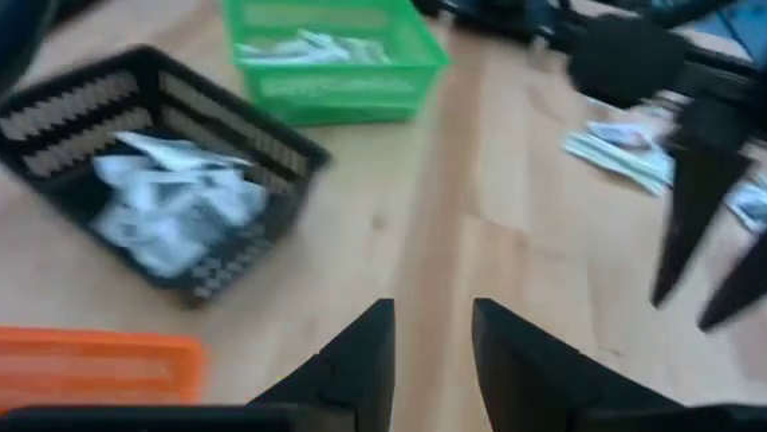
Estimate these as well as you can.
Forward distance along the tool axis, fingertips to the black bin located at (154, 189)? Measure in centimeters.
12.8
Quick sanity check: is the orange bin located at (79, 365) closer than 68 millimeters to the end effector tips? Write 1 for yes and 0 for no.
0
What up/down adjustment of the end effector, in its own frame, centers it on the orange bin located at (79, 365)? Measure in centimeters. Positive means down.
4.1
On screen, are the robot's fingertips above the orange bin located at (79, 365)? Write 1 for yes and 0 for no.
1
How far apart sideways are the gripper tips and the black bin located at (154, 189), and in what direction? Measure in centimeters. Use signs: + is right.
-13.9
